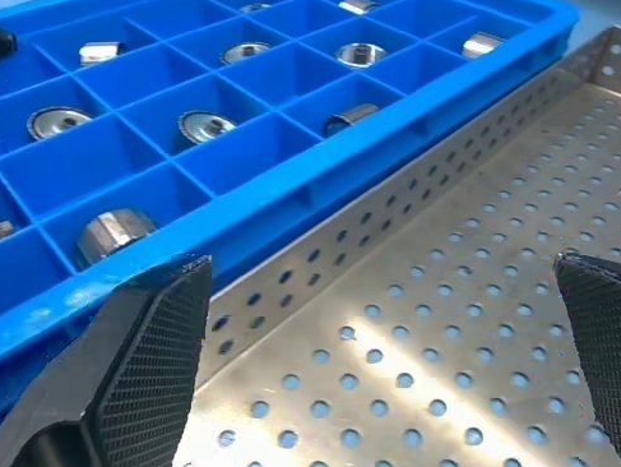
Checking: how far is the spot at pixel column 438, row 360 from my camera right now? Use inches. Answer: 8.1in
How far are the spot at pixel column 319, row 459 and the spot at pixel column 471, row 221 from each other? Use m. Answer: 0.144m
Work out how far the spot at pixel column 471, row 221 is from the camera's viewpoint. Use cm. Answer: 26.2cm
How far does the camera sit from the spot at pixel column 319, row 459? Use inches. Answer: 7.0in
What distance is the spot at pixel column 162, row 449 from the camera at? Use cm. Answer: 7.6cm
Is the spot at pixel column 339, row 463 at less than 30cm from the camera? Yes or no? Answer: yes
